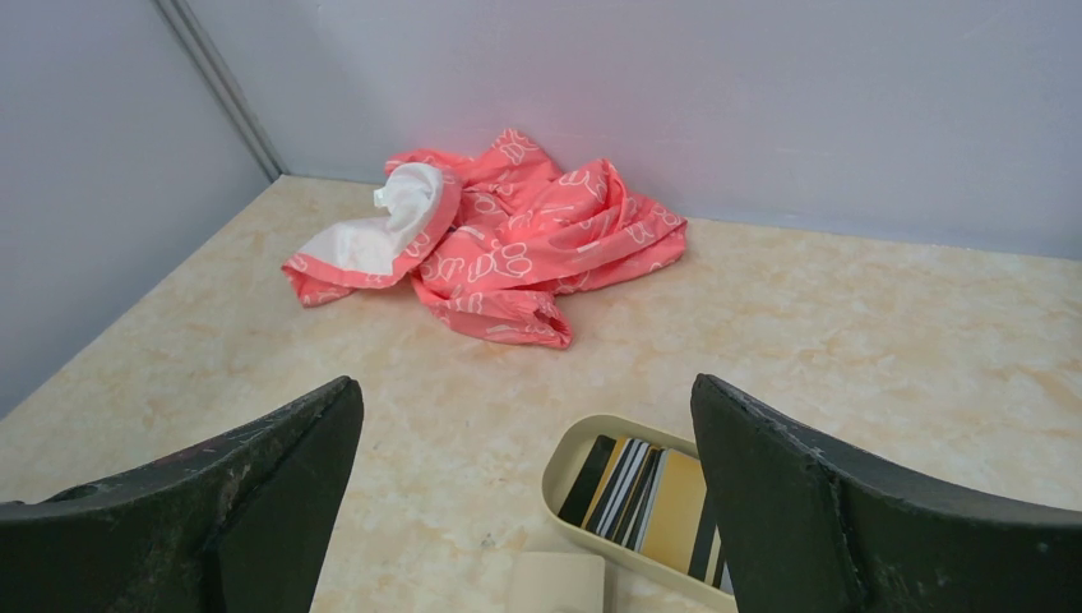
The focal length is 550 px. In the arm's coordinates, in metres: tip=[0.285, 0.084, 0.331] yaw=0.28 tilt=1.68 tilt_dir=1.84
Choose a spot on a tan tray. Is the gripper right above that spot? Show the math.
Tan tray: at (614, 427)
Spot straight below the gripper: below the picture
Gap right in the picture ~ 0.015 m
Gap up in the picture ~ 0.172 m
Picture right, in the arm's axes = (cos(yaw), sin(yaw)) = (cos(0.28), sin(0.28)) = (0.961, 0.276)
Picture up, in the arm's axes = (-sin(yaw), cos(yaw)) = (-0.276, 0.961)
Move = gap right * picture right + gap up * picture up = 0.015 * (0.961, 0.276) + 0.172 * (-0.276, 0.961) = (-0.033, 0.169) m
New position = tip + move = (0.285, 0.084) + (-0.033, 0.169) = (0.252, 0.253) m
Length of the move = sqrt((-0.033)**2 + 0.169**2) = 0.172 m
Lined up (within 0.02 m)? 0.172 >= 0.02, so no
